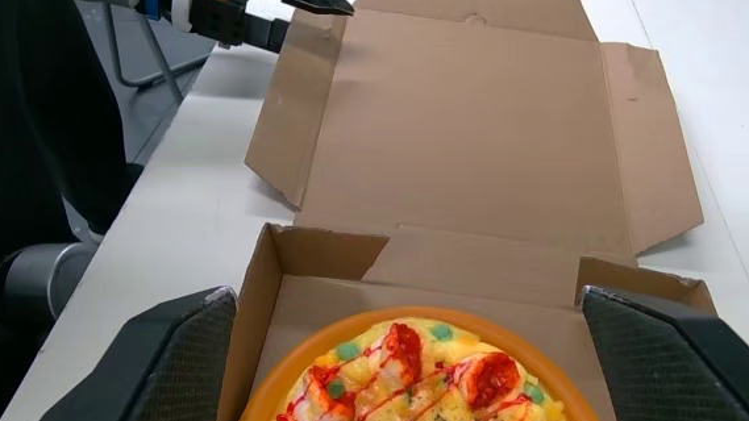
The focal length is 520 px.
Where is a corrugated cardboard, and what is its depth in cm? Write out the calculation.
Location: (469, 107)
Edges: (270, 88), (681, 133)
Apparent span = sqrt((681 - 270)**2 + (133 - 88)**2) = 413 px
True span ~ 30.7 cm
Distance = focal length * true span / apparent span = 520 * 30.7 / 413 = 38.7 cm
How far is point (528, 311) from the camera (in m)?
0.29
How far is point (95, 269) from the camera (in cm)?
31.3
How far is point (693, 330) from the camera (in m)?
0.07
